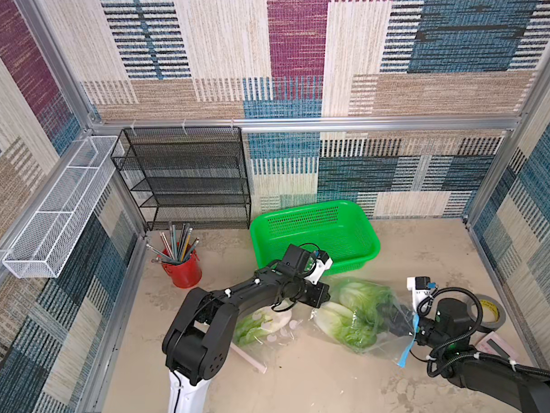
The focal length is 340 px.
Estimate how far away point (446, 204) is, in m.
1.220
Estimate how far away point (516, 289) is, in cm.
102.7
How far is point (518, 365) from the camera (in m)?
0.542
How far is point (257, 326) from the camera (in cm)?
86.2
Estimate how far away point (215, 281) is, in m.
1.078
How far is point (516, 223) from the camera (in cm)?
101.7
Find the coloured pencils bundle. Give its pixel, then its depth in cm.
(183, 249), 102.4 cm
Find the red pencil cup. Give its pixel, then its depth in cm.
(186, 274), 106.0 cm
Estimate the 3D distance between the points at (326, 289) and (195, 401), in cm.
41.4
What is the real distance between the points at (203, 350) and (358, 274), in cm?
62.9
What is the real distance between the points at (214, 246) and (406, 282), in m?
0.648
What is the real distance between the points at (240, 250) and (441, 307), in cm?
67.8
